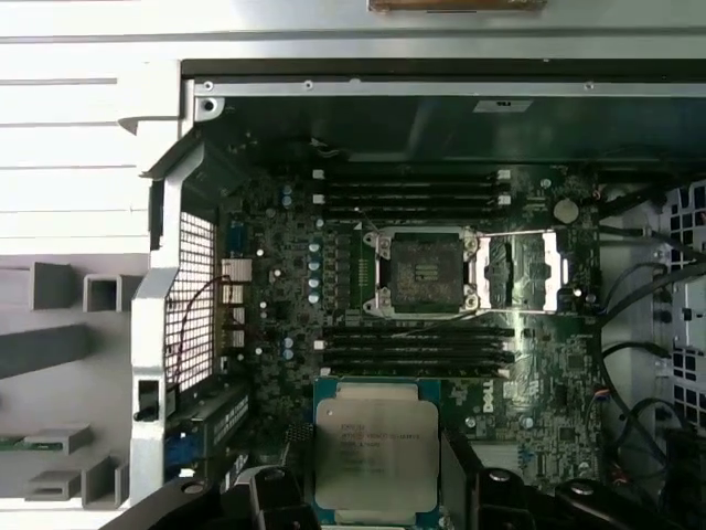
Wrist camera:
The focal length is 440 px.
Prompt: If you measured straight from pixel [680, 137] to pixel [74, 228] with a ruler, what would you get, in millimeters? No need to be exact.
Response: 478 millimeters

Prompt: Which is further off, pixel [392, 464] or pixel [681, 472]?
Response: Pixel [681, 472]

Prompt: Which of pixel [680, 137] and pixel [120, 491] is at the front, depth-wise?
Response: Pixel [680, 137]

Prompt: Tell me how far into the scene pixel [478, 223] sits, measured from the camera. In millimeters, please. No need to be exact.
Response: 360 millimeters

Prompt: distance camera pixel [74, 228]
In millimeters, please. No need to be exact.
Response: 387 millimeters

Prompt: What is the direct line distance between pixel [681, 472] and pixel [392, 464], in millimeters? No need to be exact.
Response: 267 millimeters

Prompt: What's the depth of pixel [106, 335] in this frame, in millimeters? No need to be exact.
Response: 375 millimeters

